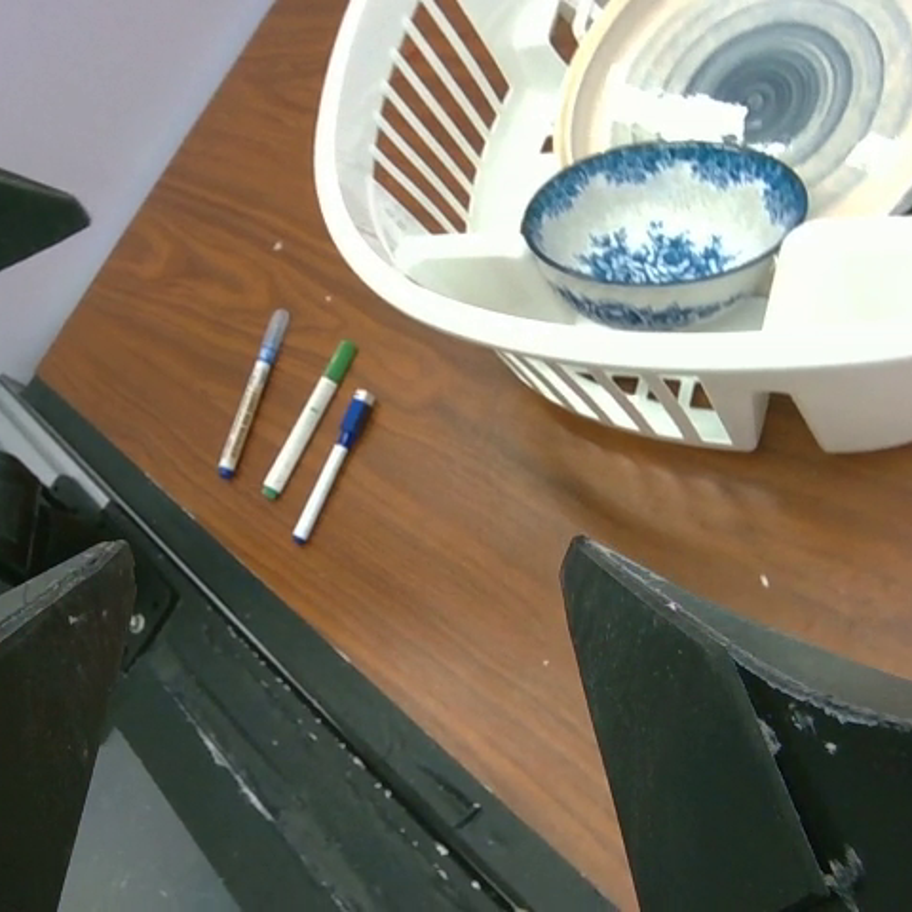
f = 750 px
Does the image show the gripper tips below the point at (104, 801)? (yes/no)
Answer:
No.
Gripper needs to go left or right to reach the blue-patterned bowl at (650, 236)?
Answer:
Right for the blue-patterned bowl at (650, 236).
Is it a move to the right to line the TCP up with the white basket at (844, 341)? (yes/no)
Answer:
Yes
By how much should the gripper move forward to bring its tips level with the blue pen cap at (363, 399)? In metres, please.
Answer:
Looks like 0.269 m.
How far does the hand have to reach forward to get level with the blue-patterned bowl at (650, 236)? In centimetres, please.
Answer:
Approx. 25.5 cm.
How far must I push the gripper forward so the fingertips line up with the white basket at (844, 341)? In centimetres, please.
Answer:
8.1 cm along the approach axis.
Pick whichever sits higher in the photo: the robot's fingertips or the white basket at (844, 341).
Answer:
The white basket at (844, 341) is higher in the photo.
